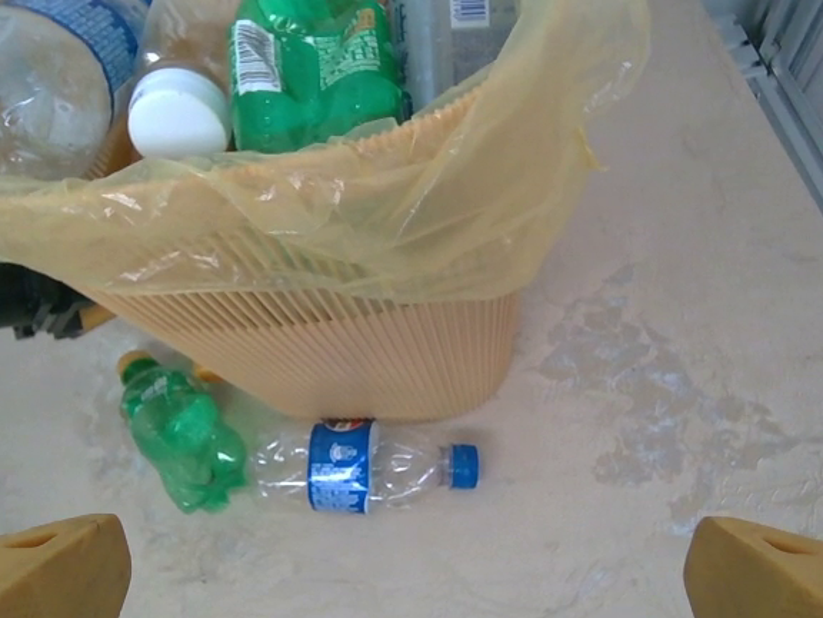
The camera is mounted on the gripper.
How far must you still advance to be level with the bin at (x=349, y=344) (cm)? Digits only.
16.6
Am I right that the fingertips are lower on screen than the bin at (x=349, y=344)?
Yes.
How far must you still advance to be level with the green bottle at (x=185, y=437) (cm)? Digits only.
25.1
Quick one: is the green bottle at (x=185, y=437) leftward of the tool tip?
Yes.
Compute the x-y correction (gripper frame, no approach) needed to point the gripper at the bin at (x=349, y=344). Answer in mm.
left: 28; down: 48
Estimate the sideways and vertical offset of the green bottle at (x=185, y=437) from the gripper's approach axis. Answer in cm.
left: 15.7; down: 16.6
